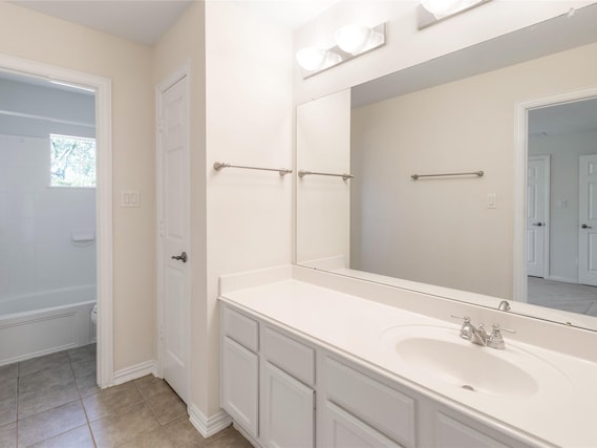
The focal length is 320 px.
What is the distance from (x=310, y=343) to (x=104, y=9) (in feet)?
7.16

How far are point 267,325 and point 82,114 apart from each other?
11.0 feet

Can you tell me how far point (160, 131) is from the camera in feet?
7.26

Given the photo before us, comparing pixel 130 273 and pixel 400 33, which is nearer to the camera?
pixel 400 33

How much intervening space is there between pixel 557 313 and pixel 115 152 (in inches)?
99.6

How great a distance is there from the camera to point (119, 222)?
2192 mm

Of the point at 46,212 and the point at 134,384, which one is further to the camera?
the point at 46,212

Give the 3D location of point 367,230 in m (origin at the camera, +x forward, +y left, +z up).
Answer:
(1.77, -0.38, -0.04)

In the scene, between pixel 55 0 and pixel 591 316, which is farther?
pixel 55 0

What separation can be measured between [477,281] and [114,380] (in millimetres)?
2348

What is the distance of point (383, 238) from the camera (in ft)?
5.62

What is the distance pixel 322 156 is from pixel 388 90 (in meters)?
0.54

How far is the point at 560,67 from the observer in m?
1.14

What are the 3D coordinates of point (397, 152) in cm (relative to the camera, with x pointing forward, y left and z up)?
(164, -51, 37)

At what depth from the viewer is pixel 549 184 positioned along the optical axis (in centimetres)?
124

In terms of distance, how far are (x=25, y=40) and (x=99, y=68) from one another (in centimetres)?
38

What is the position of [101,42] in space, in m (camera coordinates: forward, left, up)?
(2.10, 1.32, 1.21)

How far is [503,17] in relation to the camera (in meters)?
1.24

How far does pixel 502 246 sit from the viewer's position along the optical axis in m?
1.33

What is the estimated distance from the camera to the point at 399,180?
1636 millimetres

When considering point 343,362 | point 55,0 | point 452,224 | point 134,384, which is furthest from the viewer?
point 134,384

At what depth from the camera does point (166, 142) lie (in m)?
2.15

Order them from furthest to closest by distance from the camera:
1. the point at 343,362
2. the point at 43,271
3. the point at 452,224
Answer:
the point at 43,271, the point at 452,224, the point at 343,362
